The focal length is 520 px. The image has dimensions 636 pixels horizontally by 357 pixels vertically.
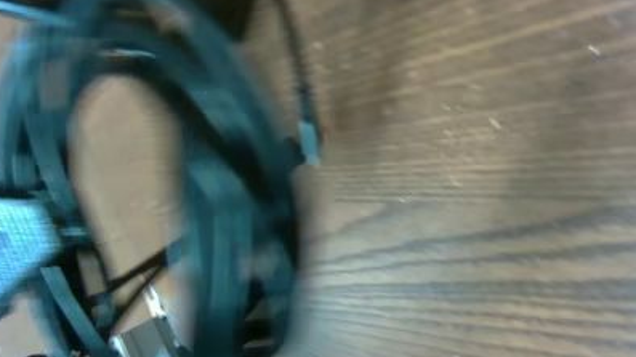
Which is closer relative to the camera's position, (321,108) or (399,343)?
(321,108)

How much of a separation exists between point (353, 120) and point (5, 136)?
14.1 cm

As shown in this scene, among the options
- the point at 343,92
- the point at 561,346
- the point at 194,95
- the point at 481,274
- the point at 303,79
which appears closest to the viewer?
the point at 194,95

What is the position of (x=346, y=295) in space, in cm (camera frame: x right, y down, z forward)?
(1.8, 7.1, 31.3)

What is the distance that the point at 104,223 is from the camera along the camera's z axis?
34.87 inches

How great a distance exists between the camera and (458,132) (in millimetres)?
192

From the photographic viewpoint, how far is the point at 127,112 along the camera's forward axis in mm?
579

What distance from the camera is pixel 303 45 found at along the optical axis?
0.825 ft

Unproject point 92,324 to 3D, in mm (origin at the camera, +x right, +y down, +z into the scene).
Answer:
(-65, 42, 149)

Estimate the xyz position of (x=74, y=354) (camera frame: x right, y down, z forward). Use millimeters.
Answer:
(-70, 51, 150)

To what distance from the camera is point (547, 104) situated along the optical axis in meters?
0.158

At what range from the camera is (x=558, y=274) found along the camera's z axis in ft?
0.584

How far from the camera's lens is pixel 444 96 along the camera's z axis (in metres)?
0.191

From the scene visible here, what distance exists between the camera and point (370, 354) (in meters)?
0.317

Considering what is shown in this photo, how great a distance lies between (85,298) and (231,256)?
48 millimetres

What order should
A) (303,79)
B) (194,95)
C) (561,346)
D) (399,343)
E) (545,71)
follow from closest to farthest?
(194,95), (545,71), (561,346), (303,79), (399,343)

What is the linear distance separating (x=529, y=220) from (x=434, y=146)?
0.152ft

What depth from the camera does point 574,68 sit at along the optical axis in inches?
5.78

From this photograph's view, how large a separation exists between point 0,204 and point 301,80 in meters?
0.156

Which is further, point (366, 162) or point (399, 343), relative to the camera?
point (399, 343)

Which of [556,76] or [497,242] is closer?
[556,76]

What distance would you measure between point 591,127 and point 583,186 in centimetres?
2.0
